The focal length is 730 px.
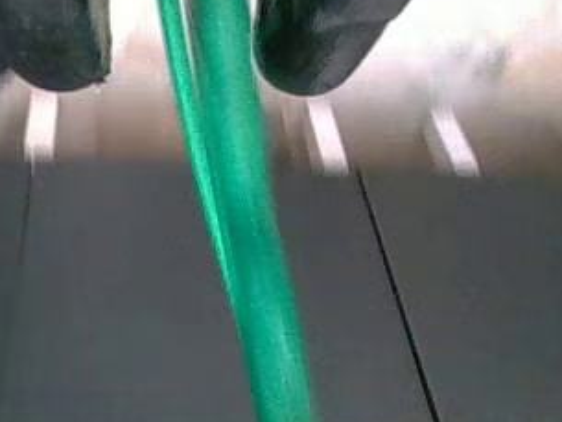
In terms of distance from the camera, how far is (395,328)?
2.340ft

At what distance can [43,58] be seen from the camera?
0.249 feet

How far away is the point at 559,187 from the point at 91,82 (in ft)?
2.972

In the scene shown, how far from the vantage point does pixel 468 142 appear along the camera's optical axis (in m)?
1.147

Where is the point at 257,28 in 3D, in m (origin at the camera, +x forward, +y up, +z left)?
(0.092, 0.023, 0.003)

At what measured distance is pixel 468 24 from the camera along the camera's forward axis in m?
0.988

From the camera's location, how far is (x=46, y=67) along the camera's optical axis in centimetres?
7.8

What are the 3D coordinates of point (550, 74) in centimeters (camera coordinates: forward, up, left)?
(107.5, 19.1, -36.6)

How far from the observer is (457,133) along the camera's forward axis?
107.8cm

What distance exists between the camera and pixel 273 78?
94 millimetres

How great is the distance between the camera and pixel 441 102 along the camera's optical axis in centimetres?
107.8

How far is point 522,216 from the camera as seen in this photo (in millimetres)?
884

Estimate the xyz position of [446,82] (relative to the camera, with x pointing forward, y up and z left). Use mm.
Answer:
(1053, 180, -224)
